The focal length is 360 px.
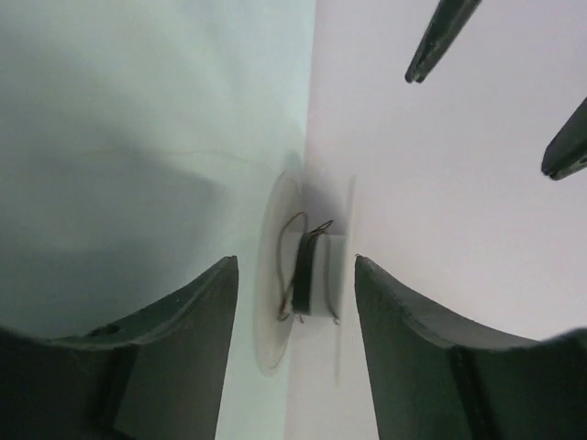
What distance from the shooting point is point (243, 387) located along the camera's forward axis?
271mm

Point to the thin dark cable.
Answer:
[282,240]

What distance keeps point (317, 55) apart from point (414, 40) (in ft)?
0.391

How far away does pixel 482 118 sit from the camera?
427 millimetres

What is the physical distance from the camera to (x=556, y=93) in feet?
1.364

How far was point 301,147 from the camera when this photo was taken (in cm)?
42.5

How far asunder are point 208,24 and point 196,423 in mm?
161

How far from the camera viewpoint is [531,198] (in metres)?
0.419

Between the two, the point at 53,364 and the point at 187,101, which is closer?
the point at 53,364

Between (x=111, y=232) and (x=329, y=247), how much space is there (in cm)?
24.0

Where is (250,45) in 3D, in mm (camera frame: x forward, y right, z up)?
(224, -29, 112)

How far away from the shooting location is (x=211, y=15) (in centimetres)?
16.5

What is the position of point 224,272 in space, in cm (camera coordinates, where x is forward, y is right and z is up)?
(12.4, -2.5, -1.7)

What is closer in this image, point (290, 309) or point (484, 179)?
point (290, 309)

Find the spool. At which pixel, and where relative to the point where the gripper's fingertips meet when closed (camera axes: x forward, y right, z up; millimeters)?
(276, 303), offset (199, -19, -62)

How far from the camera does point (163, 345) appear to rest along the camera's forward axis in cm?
7.0

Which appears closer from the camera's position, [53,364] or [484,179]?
[53,364]

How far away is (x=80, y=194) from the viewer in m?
0.096

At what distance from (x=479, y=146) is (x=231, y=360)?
371mm
